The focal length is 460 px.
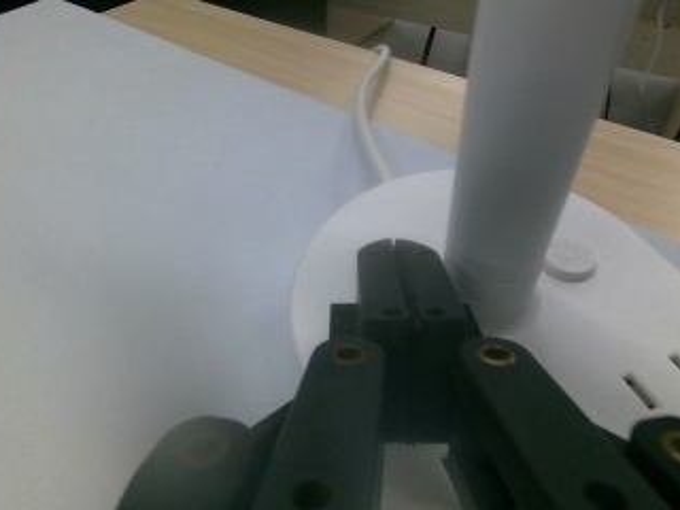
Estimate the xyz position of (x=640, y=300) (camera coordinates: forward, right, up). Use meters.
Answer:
(0.110, 0.074, -0.011)

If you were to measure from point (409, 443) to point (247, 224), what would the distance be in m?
0.124

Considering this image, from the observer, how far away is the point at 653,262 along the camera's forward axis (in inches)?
4.65

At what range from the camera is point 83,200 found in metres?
0.201

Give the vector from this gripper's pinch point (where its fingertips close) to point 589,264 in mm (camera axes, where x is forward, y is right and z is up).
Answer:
(3, 52, 4)

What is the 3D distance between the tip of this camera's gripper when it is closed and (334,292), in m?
0.015

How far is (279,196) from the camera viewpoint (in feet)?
0.635

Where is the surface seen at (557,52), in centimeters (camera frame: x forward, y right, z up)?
(6.2, 3.0, 2.8)

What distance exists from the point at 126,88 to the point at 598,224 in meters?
0.257

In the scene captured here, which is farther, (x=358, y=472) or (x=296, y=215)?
(x=296, y=215)

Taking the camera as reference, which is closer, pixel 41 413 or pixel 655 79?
pixel 41 413

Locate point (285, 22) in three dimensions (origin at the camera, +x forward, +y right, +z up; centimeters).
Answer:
(101.6, -11.9, 51.3)

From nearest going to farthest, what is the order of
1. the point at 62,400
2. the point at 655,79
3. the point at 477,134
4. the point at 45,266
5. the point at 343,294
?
the point at 477,134 < the point at 343,294 < the point at 62,400 < the point at 45,266 < the point at 655,79

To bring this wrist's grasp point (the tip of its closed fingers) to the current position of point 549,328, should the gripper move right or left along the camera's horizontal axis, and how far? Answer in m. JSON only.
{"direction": "right", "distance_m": 0.037}

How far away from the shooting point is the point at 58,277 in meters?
0.171

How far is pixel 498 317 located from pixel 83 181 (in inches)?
7.50

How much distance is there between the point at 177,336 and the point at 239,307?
2.1 cm

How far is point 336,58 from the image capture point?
0.325m

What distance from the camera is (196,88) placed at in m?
0.264

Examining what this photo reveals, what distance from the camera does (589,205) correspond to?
0.134 meters

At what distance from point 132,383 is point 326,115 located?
0.154 m

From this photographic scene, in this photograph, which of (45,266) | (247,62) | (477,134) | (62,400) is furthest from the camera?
(247,62)

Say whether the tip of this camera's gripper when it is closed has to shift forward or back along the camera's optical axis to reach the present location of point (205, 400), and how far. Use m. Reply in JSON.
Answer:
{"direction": "forward", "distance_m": 0.022}

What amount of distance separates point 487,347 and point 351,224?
73 millimetres

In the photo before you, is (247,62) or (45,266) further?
(247,62)

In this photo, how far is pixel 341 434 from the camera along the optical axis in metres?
0.052

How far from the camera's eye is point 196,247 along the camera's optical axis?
0.177 metres
